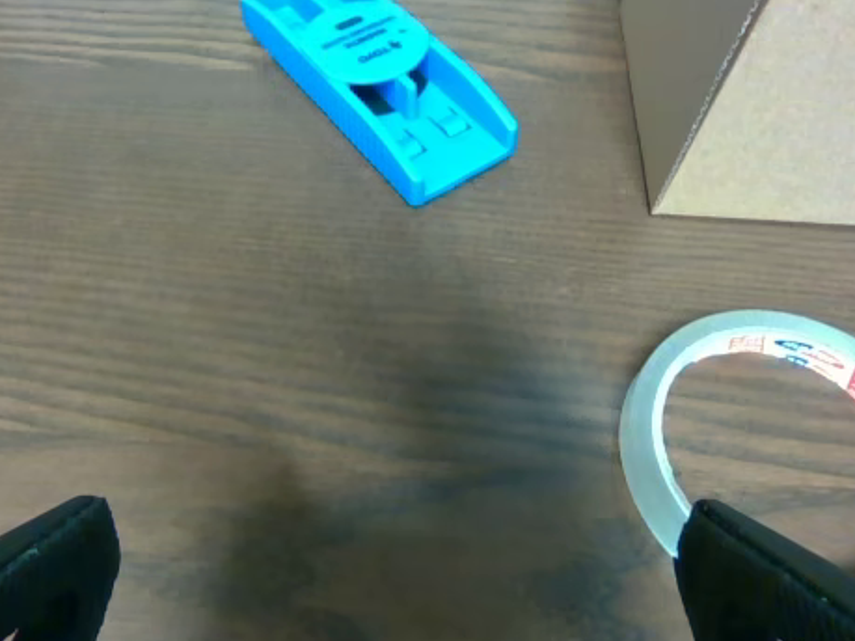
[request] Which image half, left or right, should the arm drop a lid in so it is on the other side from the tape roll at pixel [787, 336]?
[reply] left
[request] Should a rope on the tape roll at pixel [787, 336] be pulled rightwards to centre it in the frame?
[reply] no
